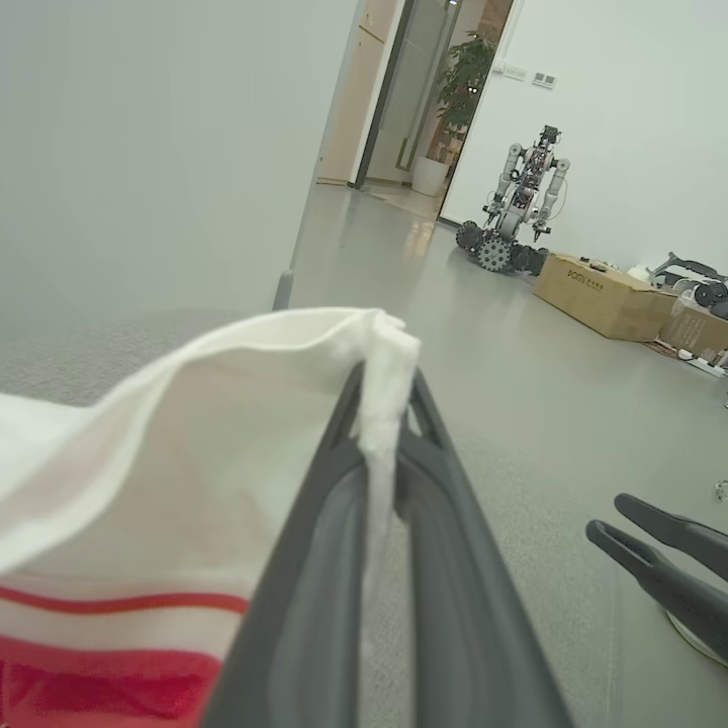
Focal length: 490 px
Does the width of the cardboard box located at <605, 299> exceed 0.5 m? Reply YES or NO.
Answer: NO.
How long is the cardboard box located at <605, 299>, as best you can tell (metres)?
Answer: 0.62 m.
